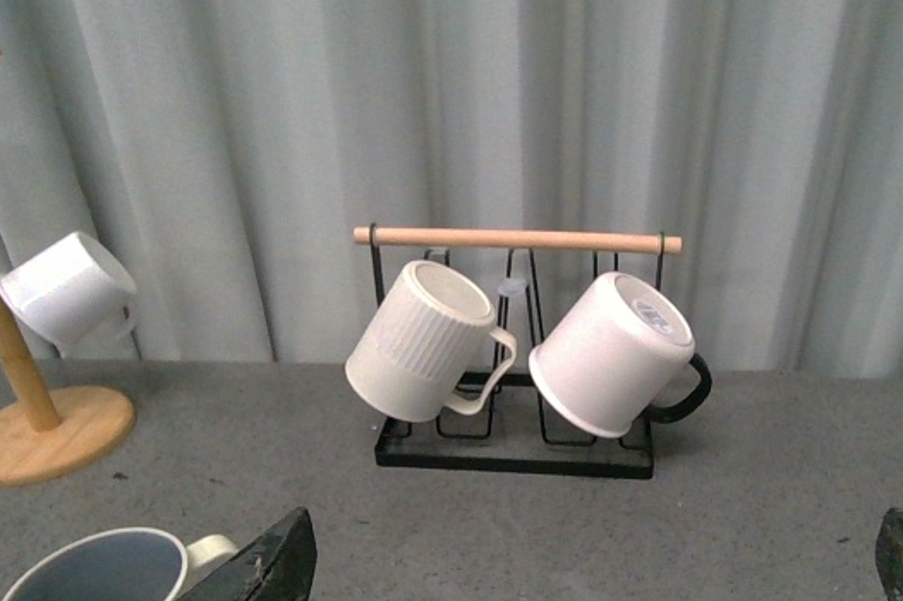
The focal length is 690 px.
* **left or right from the jaws to the cup at (431, 325):** Left.
* **the cup at (431, 325) offset from fingertips along pointing direction:** 346mm.
